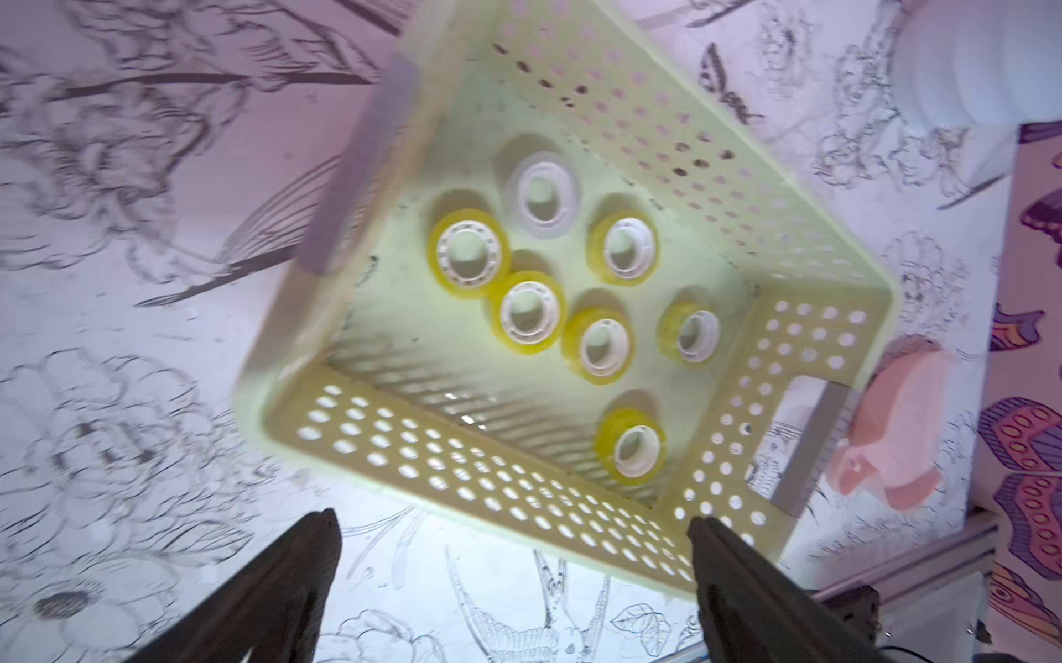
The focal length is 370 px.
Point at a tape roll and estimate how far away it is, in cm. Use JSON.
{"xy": [470, 254], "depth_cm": 22.7}
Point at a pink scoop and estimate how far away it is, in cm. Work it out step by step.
Position in the image: (886, 459)
Endpoints: (877, 496), (917, 353)
Span in pixels = √((917 - 877)² + (496 - 353)²) = 148 px
Physical span ≈ 12.8 cm
Distance = focal length · physical span / span in pixels = 370 · 12.8 / 148 = 32.0 cm
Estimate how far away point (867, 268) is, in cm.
21.0
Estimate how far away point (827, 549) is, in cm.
36.3
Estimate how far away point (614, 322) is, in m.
0.249
